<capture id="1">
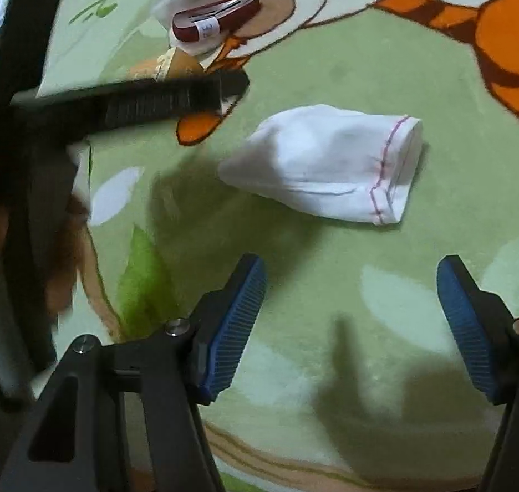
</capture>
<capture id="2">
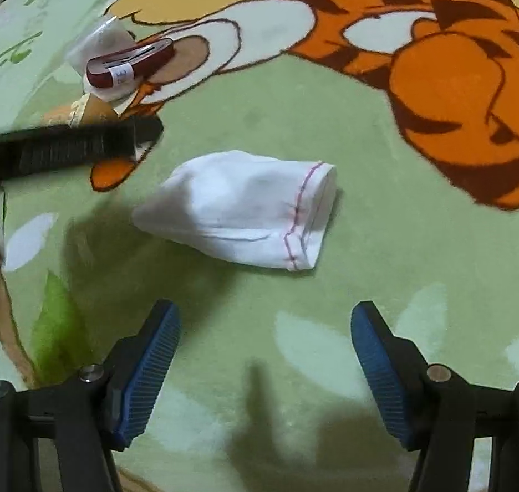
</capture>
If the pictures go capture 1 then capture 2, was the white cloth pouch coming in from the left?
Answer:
no
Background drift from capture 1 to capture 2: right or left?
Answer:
left
